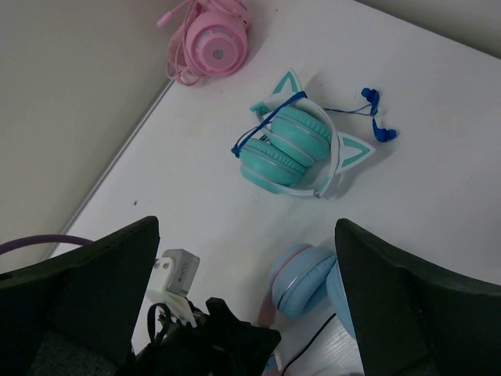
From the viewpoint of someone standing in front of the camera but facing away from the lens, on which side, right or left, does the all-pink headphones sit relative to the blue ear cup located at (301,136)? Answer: Left.
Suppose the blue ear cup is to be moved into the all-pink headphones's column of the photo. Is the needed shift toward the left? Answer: Yes.
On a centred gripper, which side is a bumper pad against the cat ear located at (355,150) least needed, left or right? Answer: Left.
